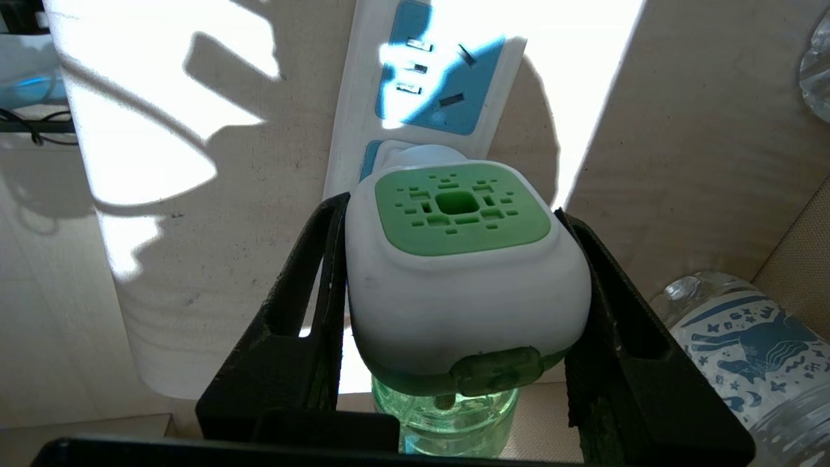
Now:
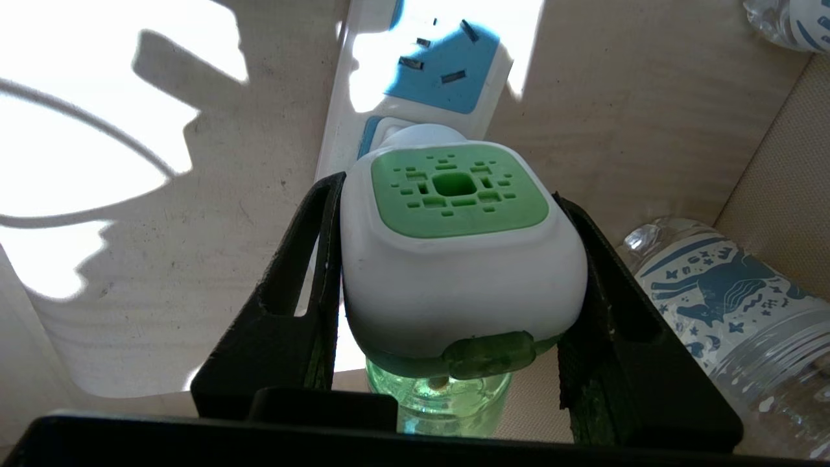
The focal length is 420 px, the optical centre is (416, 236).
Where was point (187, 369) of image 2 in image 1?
hidden
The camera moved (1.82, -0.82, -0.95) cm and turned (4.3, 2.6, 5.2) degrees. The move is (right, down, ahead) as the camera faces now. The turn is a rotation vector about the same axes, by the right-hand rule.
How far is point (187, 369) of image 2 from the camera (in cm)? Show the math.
In image 1: hidden, so can't triangulate
Estimated depth: about 20.2 cm
